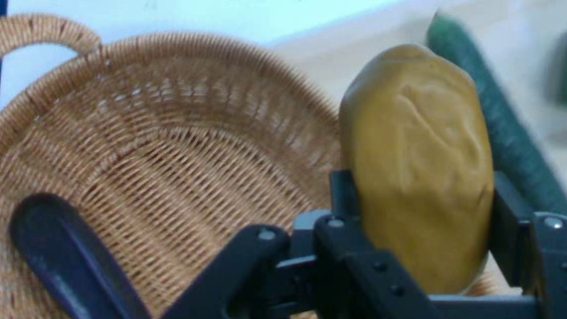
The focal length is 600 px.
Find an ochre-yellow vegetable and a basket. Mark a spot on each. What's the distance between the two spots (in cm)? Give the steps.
Ochre-yellow vegetable: pixel (415, 143), depth ≈ 16.7 cm
Basket: pixel (181, 139), depth ≈ 44.5 cm
Offset across the image ≈ 12.9 cm
Depth offset = 44.5 - 16.7 = 27.8 cm
Straight-line distance = √(offset across the image² + depth offset²) = √(12.9² + 27.8²) = 30.6 cm
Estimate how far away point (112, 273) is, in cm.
38.6
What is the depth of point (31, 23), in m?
0.38
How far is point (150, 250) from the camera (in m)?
0.42
